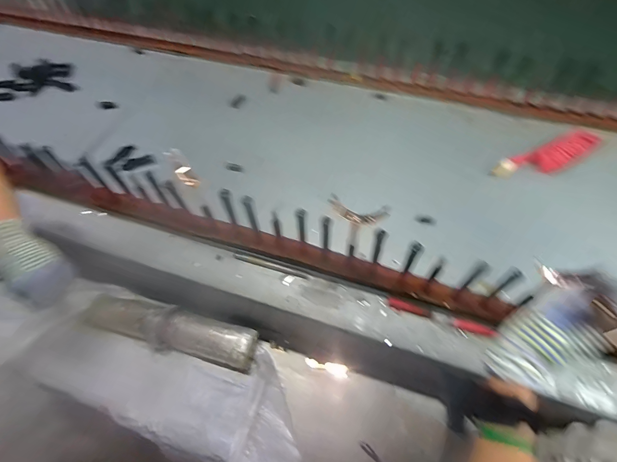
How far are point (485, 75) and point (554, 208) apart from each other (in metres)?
0.418

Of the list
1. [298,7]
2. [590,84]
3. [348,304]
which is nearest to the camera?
[348,304]

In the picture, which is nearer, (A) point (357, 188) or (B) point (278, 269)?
(B) point (278, 269)

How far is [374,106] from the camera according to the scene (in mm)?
1097

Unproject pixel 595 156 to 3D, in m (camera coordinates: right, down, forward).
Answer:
(0.727, -0.189, 0.856)

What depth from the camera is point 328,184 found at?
1220mm

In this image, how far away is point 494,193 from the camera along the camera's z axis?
3.394 ft

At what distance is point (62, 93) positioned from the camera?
109.5cm

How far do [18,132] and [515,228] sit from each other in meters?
1.557

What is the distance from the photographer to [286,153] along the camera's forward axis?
3.795 feet

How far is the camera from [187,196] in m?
0.684

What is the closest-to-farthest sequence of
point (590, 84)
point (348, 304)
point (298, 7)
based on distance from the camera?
point (348, 304)
point (590, 84)
point (298, 7)

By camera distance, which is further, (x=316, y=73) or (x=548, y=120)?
(x=316, y=73)

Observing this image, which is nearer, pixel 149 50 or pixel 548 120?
pixel 548 120

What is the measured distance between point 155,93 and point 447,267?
3.507 feet

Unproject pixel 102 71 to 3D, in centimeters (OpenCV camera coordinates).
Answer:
(-67.0, -51.9, 109.7)

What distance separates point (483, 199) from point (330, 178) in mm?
503

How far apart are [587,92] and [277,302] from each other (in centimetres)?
100.2

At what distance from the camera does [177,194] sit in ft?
2.230

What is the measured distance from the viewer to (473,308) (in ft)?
2.110

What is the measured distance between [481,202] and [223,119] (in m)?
0.845

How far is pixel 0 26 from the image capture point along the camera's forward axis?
56.36 inches

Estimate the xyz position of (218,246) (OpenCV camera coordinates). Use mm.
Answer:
(-196, 33, 732)
